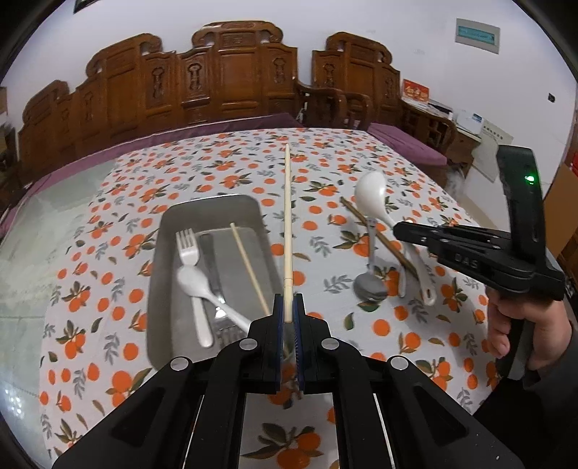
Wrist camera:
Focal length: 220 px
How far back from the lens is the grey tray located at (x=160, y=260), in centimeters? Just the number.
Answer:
21.2
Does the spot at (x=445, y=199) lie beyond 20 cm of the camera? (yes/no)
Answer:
yes
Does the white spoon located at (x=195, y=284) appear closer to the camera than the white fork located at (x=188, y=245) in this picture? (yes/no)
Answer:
yes
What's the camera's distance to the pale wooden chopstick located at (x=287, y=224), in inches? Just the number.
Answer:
6.5
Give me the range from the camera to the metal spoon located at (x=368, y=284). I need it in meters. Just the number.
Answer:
0.246
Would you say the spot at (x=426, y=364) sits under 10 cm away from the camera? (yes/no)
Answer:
no
